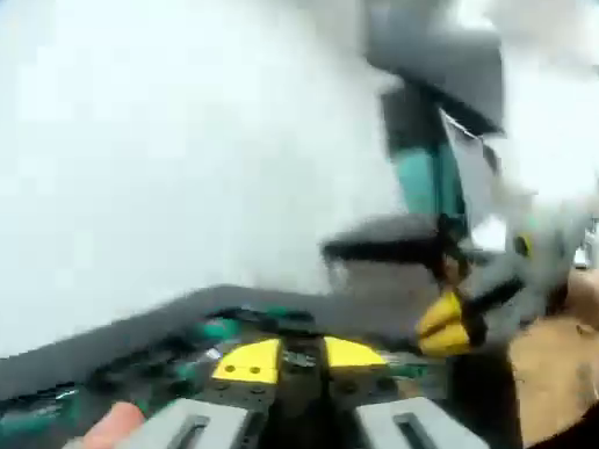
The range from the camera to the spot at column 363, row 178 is 167.6 cm.
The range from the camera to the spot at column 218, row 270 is 71.5 cm.
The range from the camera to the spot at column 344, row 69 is 158.6 cm.
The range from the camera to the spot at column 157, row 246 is 54.0 cm.
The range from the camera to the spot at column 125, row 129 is 45.2 cm.
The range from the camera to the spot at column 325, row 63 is 135.6 cm.
